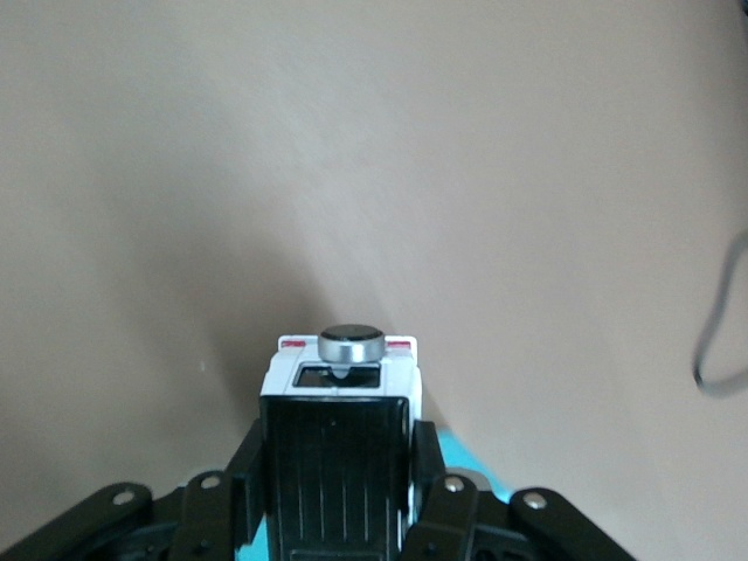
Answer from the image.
Measured across, the round silver knob located at [352, 343] comes to 2.3cm.
distance from the round silver knob located at [352, 343] to the jeep located at [337, 451] is roughly 3.4cm
